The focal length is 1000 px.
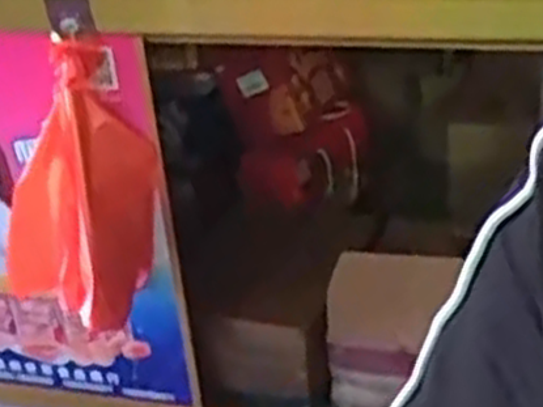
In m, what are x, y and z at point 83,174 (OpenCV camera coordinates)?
(-0.265, -0.041, 1.425)

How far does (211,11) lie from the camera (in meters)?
1.312

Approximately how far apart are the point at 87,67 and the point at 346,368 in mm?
622

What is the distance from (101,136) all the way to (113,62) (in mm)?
108

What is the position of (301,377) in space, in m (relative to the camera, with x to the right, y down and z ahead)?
(0.052, 0.298, 1.706)

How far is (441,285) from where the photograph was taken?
5.300 feet

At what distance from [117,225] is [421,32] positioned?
0.522 metres

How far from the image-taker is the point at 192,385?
64.44 inches

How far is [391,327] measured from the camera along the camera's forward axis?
1603 millimetres

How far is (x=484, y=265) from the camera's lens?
266mm

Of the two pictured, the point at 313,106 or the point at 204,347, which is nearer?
the point at 204,347

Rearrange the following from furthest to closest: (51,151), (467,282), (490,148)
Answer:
(490,148) > (51,151) > (467,282)

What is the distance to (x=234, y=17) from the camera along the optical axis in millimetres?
1305

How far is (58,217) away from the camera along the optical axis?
151.6 cm

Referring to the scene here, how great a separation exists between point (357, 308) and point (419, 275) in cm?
11.5

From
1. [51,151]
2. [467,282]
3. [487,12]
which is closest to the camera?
[467,282]

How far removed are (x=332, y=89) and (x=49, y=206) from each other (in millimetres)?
1049

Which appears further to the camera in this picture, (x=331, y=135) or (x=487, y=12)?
(x=331, y=135)

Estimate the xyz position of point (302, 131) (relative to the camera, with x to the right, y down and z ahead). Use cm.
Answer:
(7.1, -16.3, 225.4)

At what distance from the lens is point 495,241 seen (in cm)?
26.1

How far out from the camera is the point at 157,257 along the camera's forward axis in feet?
5.090

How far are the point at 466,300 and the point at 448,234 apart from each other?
175.7cm

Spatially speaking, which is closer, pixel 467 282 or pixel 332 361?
pixel 467 282
